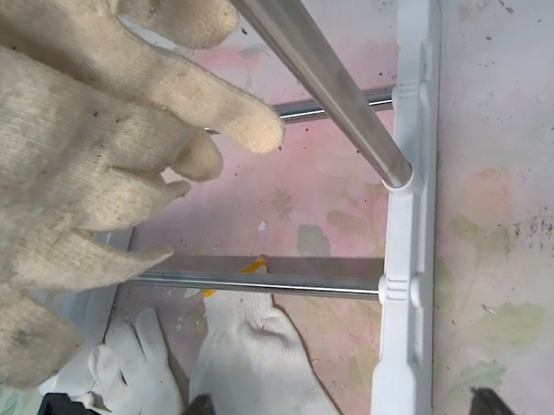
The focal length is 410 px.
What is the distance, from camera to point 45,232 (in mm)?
193

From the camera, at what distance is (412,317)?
0.934 ft

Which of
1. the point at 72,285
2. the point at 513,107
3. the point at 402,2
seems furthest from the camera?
the point at 402,2

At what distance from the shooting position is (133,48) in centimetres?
17.9

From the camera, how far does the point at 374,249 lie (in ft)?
1.153

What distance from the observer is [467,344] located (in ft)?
0.960

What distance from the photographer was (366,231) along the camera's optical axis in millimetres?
361

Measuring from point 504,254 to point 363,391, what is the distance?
14.8cm

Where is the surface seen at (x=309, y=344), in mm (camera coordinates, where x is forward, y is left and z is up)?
(361, -31, -109)

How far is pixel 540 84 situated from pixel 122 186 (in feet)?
1.060

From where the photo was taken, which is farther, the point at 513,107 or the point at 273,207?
the point at 273,207

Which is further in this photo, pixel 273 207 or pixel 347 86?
pixel 273 207

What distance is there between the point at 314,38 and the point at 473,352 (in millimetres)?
238

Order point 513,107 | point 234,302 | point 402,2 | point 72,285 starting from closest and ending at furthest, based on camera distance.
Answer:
point 72,285 → point 513,107 → point 402,2 → point 234,302

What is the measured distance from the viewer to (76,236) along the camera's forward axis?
0.200 metres

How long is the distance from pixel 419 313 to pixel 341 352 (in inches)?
3.30

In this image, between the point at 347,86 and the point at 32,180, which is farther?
the point at 347,86

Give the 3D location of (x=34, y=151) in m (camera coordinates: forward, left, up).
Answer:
(0.170, 0.091, 0.021)

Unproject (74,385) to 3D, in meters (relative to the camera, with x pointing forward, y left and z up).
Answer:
(0.483, 0.210, -0.174)

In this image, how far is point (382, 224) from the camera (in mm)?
354

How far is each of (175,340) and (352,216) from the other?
0.719 ft

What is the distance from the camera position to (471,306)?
297mm

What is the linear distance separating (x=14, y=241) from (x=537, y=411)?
31.2 centimetres
